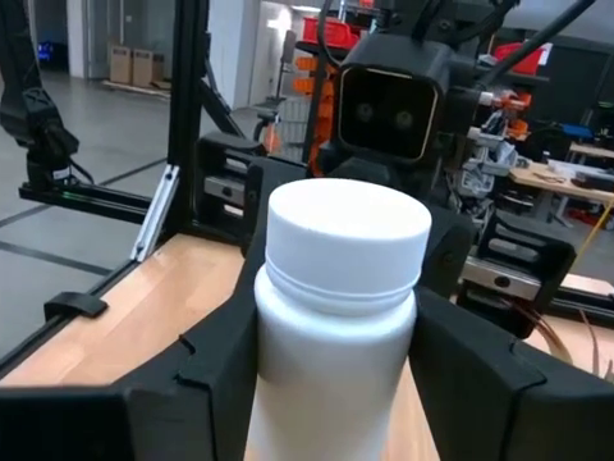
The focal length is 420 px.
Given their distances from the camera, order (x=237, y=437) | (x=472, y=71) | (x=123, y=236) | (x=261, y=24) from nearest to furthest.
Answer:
(x=237, y=437) → (x=472, y=71) → (x=123, y=236) → (x=261, y=24)

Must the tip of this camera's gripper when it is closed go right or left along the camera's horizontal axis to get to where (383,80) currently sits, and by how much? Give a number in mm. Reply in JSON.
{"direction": "right", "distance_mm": 27}

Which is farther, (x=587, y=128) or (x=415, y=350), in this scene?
(x=587, y=128)

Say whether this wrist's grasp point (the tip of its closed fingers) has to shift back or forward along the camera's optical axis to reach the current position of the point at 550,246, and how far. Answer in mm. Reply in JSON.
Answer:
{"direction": "forward", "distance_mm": 70}

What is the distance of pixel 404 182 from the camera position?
20.2cm

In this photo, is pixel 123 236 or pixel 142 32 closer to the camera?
pixel 123 236

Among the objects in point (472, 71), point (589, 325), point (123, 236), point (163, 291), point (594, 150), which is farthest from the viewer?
point (594, 150)

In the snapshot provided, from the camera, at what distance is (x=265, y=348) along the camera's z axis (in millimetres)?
92

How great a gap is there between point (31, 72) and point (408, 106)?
64.4 cm

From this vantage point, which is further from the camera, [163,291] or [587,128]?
[587,128]

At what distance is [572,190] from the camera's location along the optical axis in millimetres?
1965

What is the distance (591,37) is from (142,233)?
457.6 centimetres

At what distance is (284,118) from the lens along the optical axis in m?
2.731

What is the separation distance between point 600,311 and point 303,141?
223.9 cm

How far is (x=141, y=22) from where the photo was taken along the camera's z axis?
539.3 cm

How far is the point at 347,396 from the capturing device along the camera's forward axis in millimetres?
90

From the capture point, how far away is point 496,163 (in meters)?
2.041

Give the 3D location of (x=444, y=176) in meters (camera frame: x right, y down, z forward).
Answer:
(0.069, -0.027, 0.211)

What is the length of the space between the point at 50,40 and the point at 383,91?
6807 millimetres

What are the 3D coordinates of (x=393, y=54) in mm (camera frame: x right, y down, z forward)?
(37, -77, 182)

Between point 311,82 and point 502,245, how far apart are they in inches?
100.35

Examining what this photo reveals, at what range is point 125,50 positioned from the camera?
5422 millimetres

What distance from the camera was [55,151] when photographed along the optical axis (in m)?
0.647

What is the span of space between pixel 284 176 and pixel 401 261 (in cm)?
11.3

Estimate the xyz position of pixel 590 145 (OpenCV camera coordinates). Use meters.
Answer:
(2.521, -0.757, 3.782)

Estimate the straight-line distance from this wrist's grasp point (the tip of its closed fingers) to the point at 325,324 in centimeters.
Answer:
2.6

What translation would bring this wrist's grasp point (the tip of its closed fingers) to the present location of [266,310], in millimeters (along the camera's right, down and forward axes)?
(-15, -2, -20)
